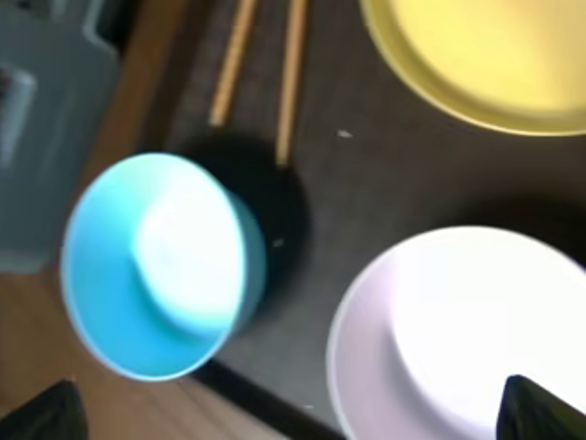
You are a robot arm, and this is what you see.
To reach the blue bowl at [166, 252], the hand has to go left.
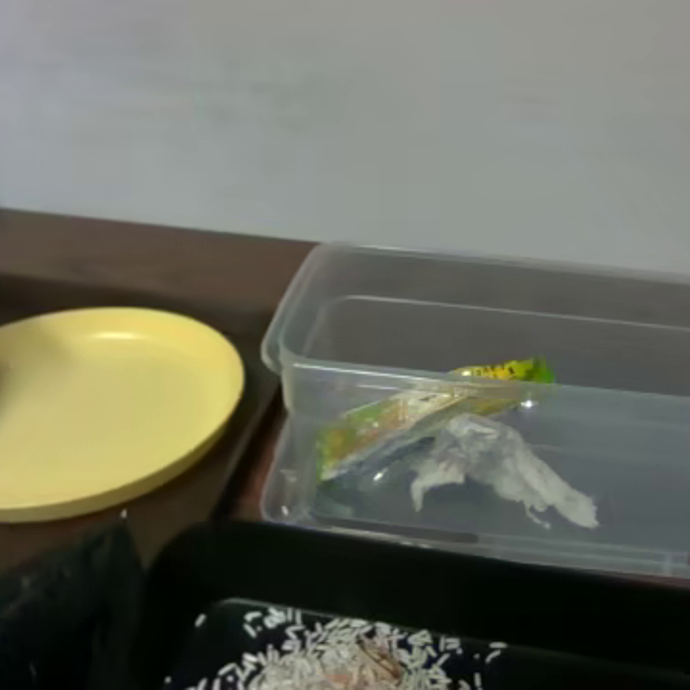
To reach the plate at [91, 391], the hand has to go left.
